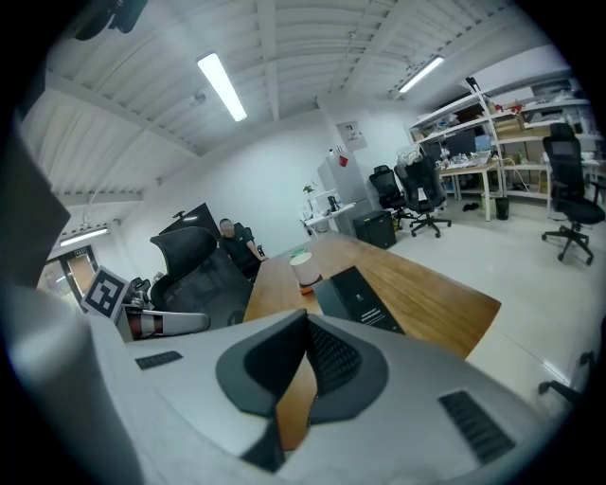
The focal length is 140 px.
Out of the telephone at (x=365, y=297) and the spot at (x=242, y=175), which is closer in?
the telephone at (x=365, y=297)
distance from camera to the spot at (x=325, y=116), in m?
about 2.112 m
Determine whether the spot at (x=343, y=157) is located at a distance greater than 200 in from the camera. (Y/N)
N
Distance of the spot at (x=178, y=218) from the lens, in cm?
about 210.7 cm
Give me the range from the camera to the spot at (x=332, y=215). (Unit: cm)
about 153.6 cm
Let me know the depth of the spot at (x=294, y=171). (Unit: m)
about 2.329 m
